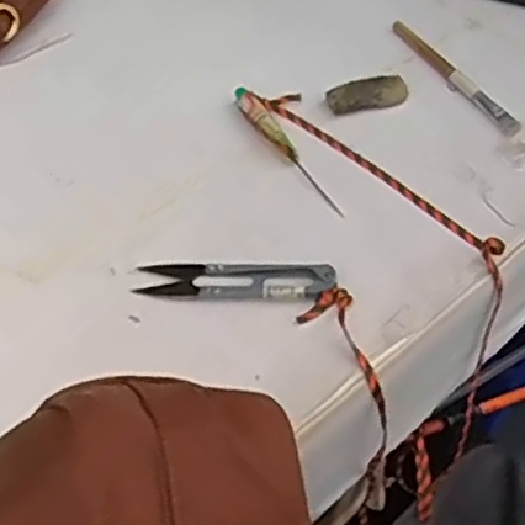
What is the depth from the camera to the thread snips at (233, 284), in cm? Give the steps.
Edges: (138, 271), (336, 273)
Real size across the view ≈ 10.2 cm
Apparent size = √((336 - 138)² + (273 - 271)²) = 198 px
Focal length ≈ 790 px
Depth = focal length · real size / apparent size = 790 · 10.2 / 198 = 40.7 cm
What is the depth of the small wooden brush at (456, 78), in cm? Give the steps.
Edges: (393, 23), (517, 133)
Real size across the view ≈ 11.2 cm
Apparent size = √((517 - 393)² + (133 - 23)²) = 166 px
Depth = focal length · real size / apparent size = 790 · 11.2 / 166 = 53.3 cm
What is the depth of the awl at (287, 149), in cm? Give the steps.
Edges: (233, 96), (343, 213)
Real size across the view ≈ 9.5 cm
Apparent size = √((343 - 233)² + (213 - 96)²) = 161 px
Depth = focal length · real size / apparent size = 790 · 9.5 / 161 = 46.6 cm
